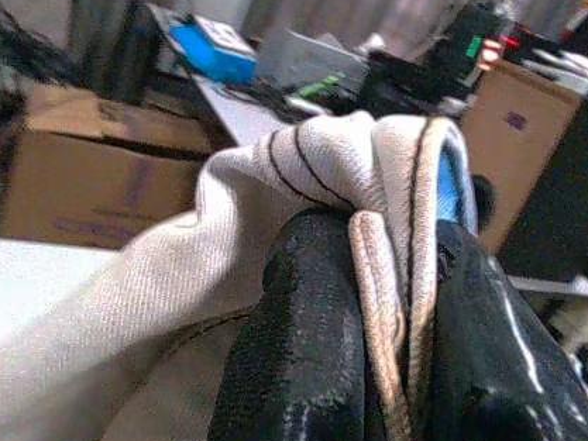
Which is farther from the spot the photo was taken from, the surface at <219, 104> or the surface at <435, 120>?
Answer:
surface at <219, 104>
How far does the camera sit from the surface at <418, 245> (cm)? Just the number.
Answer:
7.2
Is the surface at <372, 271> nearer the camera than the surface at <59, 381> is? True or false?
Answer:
true
